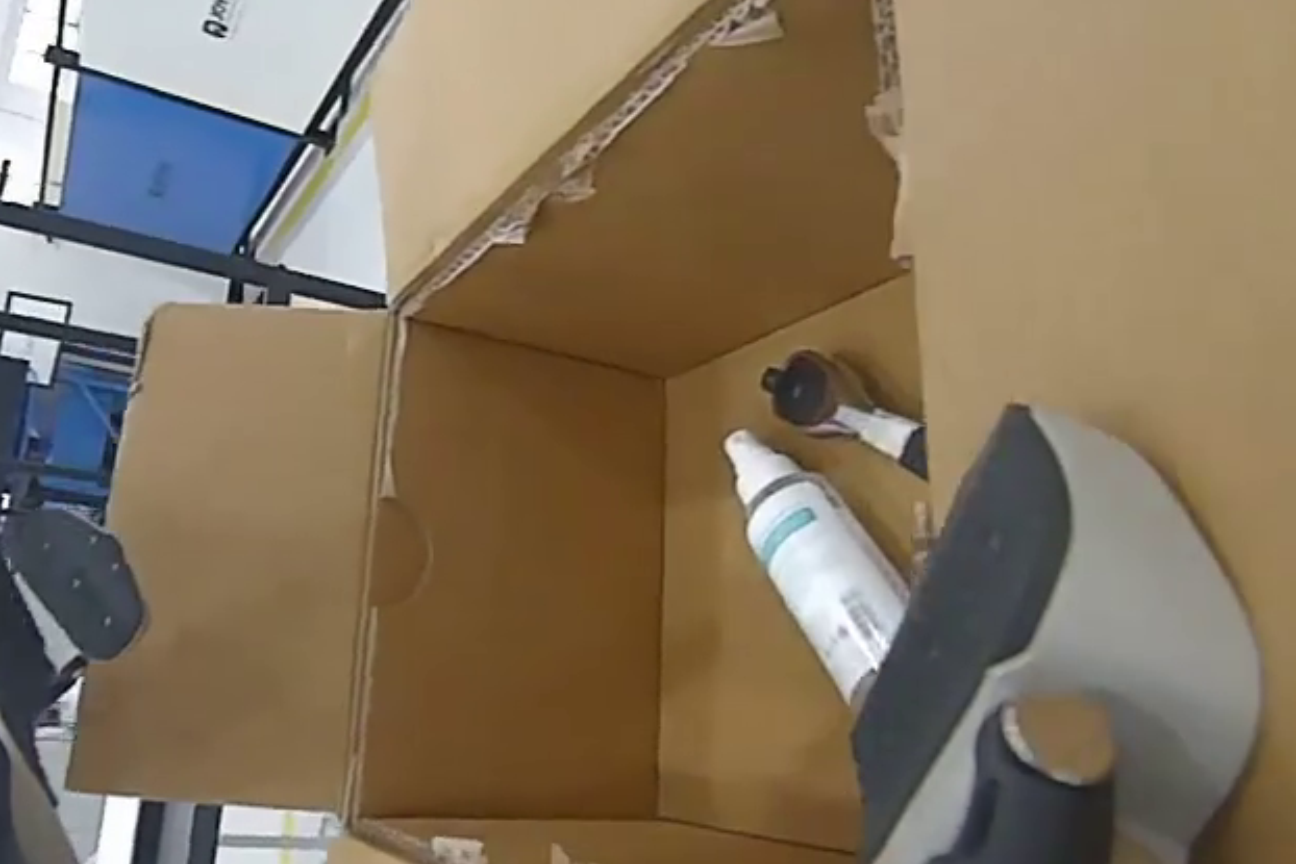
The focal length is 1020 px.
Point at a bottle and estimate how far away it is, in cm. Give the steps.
Pixel: (824, 548)
Opposite edges: (771, 582), (861, 526)
Apparent size = sqrt((861 - 771)^2 + (582 - 526)^2) = 106 px
Physical size: about 3.9 cm
Depth = focal length * physical size / apparent size = 1020 * 3.9 / 106 = 37.5 cm
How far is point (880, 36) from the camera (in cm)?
26.7
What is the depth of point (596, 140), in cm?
33.1
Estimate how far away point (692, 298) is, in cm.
44.0
